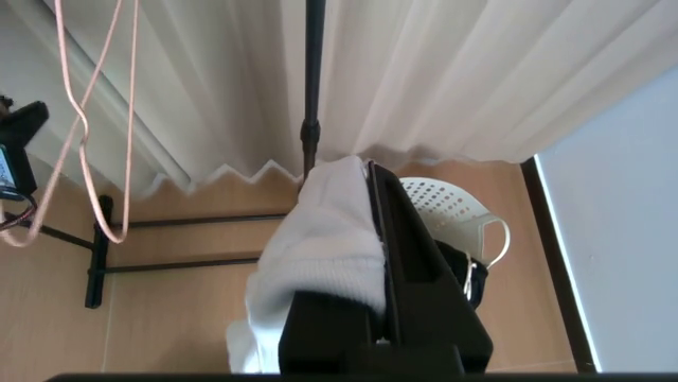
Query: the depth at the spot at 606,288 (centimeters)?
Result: 116.3cm
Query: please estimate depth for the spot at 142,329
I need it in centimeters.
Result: 118.1cm
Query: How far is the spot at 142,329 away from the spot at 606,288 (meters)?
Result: 1.597m
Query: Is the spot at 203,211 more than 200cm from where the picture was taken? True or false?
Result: false
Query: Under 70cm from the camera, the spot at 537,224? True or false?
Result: false
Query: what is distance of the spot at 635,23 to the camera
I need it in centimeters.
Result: 76.8cm
